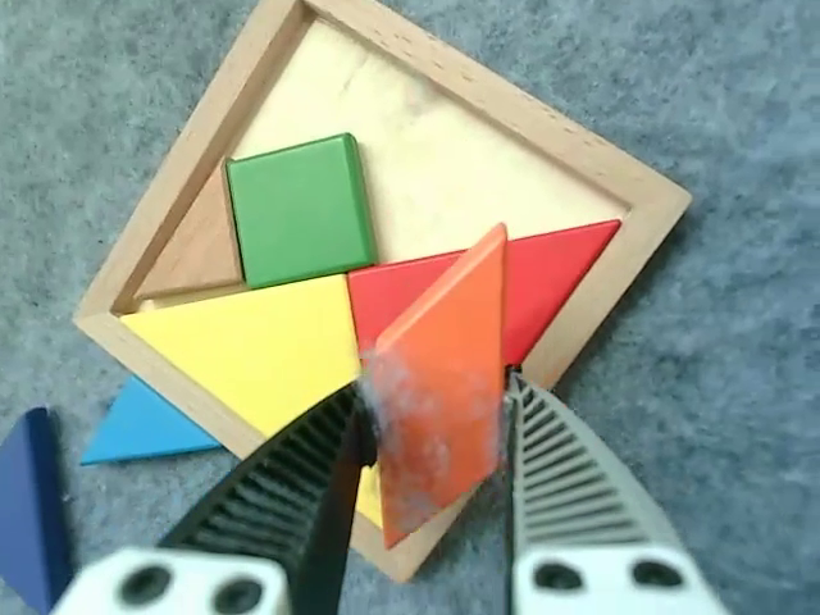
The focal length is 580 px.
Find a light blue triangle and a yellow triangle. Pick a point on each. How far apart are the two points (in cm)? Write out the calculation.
Light blue triangle: at (149, 422), depth ~ 16.3 cm
Yellow triangle: at (249, 347), depth ~ 15.5 cm
Offset across the image ~ 3.7 cm
Depth offset = 16.3 - 15.5 = 0.8 cm
Straight-line distance = sqrt(offset across the image**2 + depth offset**2) = sqrt(3.7**2 + 0.8**2) = 3.8 cm
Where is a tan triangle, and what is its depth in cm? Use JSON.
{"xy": [192, 249], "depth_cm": 15.8}
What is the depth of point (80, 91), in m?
0.18
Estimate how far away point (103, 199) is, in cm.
17.6
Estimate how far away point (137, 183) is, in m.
0.17
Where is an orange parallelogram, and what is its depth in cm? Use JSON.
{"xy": [443, 373], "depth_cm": 10.9}
